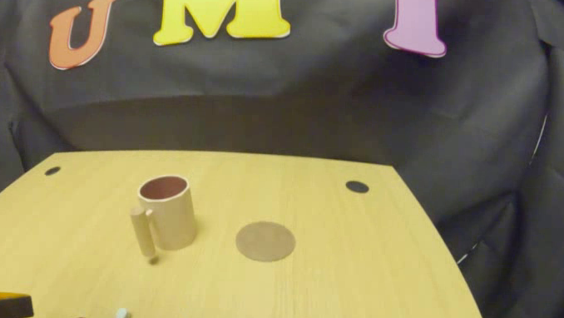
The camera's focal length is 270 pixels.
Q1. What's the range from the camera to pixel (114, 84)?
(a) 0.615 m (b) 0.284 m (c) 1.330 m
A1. a

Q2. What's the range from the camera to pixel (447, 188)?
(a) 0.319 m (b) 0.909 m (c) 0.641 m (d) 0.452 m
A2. c

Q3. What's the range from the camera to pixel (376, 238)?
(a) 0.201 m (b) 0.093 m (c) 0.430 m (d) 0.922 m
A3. c

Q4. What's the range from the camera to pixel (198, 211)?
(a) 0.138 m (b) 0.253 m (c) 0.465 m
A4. c

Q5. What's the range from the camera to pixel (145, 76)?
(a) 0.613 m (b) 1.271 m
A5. a

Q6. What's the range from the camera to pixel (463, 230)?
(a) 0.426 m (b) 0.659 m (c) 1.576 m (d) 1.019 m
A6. b

